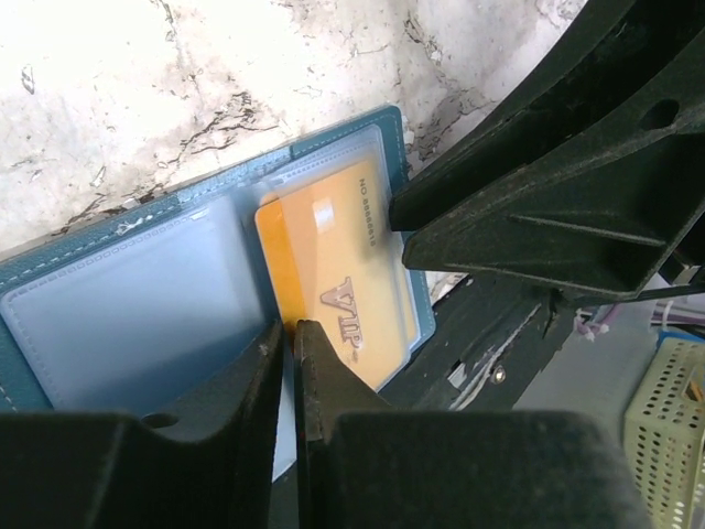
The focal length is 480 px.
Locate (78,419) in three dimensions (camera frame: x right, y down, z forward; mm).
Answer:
(-19, 11, 32)

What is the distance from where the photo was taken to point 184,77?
12.2cm

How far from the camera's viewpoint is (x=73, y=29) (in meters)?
0.10

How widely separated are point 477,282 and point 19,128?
0.748 feet

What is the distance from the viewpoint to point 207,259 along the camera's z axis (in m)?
0.13

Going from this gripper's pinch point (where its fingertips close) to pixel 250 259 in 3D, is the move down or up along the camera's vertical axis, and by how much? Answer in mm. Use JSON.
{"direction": "up", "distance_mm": 22}

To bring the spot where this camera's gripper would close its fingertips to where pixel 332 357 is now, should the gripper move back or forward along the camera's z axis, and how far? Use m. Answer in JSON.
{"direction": "back", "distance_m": 0.038}

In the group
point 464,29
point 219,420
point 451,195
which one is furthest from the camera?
point 464,29

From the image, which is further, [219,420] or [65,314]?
[65,314]

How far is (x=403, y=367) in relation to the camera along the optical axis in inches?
9.07

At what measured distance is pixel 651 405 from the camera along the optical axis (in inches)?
25.48

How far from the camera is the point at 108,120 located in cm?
10.9

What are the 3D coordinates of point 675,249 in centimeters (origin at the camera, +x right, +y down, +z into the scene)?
(10.8, -0.5, 16.8)

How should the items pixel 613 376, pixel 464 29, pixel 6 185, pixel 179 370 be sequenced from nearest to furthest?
pixel 6 185
pixel 179 370
pixel 464 29
pixel 613 376

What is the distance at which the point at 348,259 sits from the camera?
174 millimetres

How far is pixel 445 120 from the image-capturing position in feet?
0.72

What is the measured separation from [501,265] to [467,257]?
0.54 inches

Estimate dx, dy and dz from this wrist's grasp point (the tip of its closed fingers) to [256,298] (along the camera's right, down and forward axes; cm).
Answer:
(-1.1, -1.0, 0.1)

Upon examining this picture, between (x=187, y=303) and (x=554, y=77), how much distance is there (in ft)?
0.45

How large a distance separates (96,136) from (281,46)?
64 millimetres

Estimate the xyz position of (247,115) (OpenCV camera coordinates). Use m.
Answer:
(-0.031, -0.044, 0.138)

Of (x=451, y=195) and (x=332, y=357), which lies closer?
(x=332, y=357)

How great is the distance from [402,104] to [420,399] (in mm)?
143

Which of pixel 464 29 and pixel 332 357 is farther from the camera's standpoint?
pixel 464 29

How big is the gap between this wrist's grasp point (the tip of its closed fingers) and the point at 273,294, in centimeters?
1.4

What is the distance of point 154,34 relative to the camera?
114 millimetres

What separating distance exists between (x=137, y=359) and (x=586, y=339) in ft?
1.39
